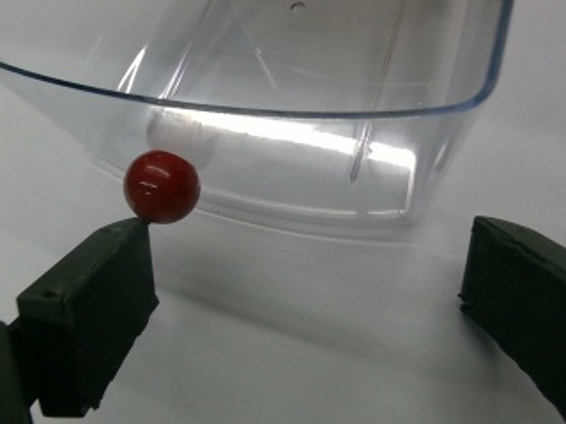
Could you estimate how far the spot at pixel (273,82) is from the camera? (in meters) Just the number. 0.151
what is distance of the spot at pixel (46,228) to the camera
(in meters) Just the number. 0.133
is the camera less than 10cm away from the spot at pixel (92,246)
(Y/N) Y
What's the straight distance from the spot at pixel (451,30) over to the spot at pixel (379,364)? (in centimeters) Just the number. 13.0
